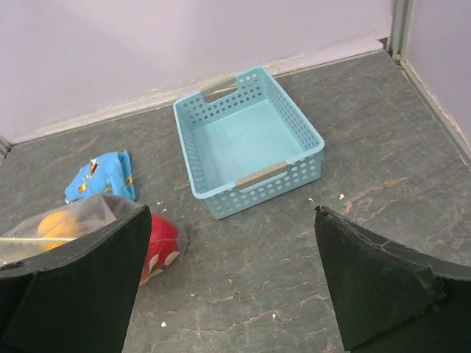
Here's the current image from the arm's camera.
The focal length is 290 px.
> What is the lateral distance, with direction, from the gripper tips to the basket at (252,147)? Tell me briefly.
It's 1.5 inches right.
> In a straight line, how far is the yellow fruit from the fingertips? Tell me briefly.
About 13.5 inches straight-line.
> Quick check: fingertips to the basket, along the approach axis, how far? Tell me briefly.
Still 12.9 inches.
